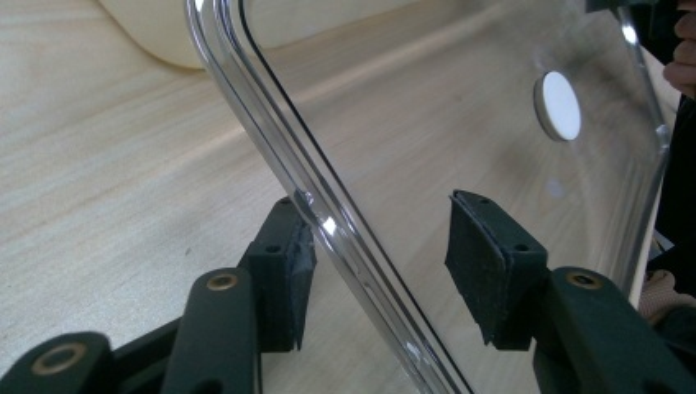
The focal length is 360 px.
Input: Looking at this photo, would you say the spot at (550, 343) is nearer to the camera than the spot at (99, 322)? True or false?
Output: true
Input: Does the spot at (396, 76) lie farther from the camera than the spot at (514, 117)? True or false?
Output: false
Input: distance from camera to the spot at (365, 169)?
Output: 0.161 m
